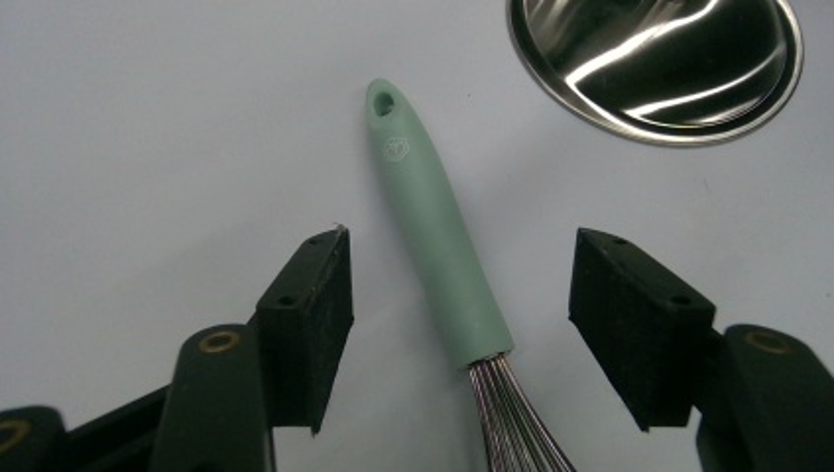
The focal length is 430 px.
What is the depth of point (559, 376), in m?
0.16
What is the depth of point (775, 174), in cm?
18.9
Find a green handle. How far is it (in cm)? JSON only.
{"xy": [461, 299], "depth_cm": 14.1}
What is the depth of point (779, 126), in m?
0.20
